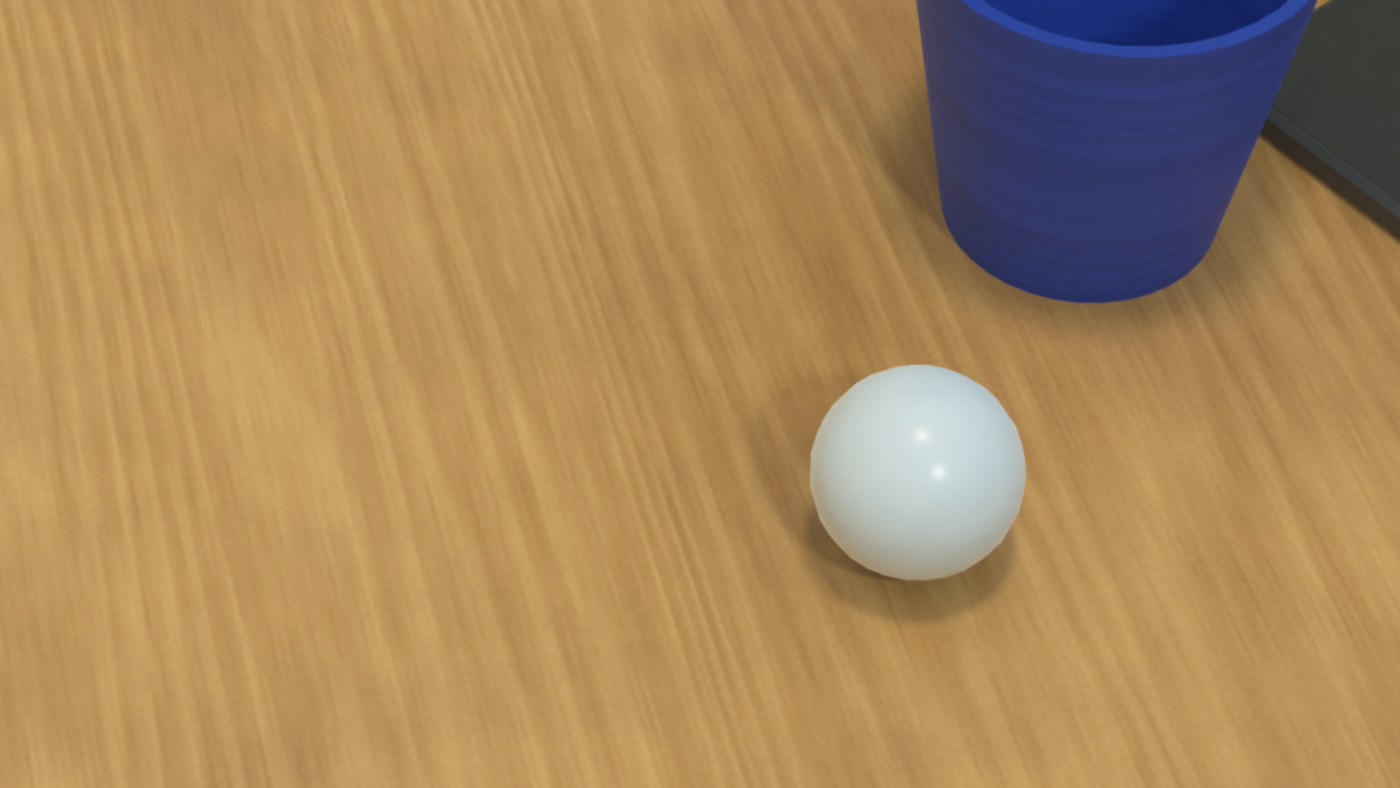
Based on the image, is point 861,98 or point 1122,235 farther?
point 861,98

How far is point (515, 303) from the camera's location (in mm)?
647

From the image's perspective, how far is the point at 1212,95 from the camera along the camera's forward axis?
1.963ft

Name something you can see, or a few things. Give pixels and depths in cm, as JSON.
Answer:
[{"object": "ball", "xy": [917, 472], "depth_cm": 57.2}]

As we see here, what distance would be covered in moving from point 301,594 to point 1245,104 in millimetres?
201

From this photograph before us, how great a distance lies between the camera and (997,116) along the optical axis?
612 mm

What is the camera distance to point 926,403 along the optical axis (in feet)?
1.890

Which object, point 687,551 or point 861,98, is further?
point 861,98

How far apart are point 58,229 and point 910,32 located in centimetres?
19.0

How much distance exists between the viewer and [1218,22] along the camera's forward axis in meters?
0.654

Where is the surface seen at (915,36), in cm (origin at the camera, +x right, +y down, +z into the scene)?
(4.7, -7.9, 70.4)

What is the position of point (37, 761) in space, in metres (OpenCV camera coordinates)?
(-0.118, 0.065, 0.569)

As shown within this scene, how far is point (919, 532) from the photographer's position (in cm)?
57.5

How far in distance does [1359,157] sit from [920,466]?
0.151 meters

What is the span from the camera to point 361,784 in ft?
1.859

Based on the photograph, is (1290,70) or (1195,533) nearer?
(1195,533)

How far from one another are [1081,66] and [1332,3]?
13.4cm

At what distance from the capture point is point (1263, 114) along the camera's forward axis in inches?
24.50
